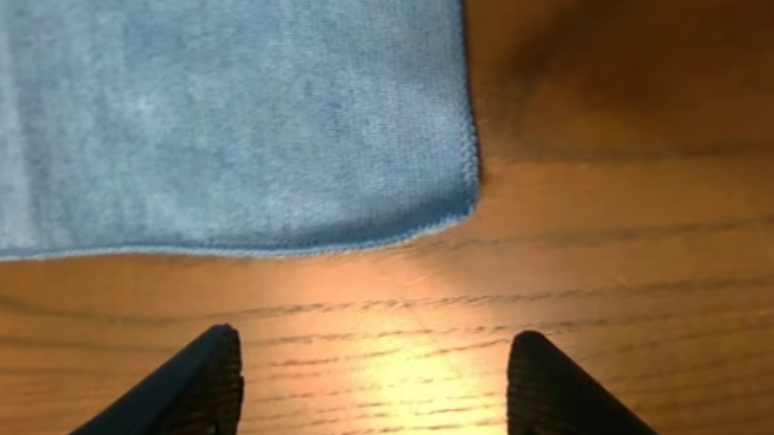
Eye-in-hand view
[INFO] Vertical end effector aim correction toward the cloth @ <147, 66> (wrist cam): Up.
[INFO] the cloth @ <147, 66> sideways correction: 7.9 centimeters to the left.
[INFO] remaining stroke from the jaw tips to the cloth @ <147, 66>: 11.7 centimeters.
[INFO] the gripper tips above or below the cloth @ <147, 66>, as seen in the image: Below.
